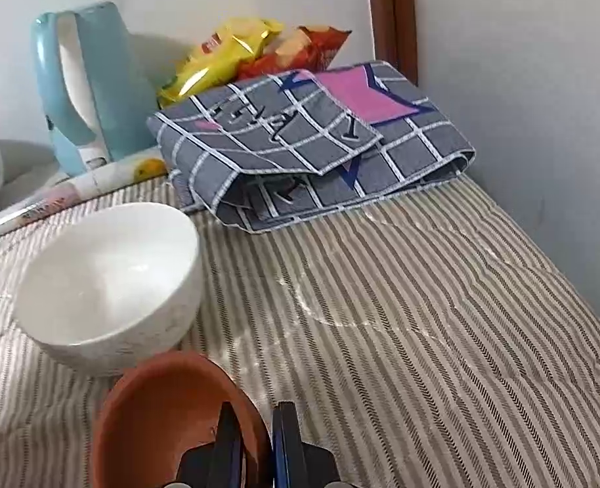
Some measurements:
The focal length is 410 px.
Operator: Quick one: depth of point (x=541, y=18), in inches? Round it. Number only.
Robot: 12
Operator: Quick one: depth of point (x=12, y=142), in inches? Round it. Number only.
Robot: 19
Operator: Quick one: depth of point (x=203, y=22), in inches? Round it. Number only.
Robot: 20
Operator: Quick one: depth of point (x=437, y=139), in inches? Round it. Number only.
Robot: 14
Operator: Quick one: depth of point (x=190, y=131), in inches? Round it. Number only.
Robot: 13
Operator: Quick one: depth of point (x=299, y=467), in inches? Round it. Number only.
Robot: 3
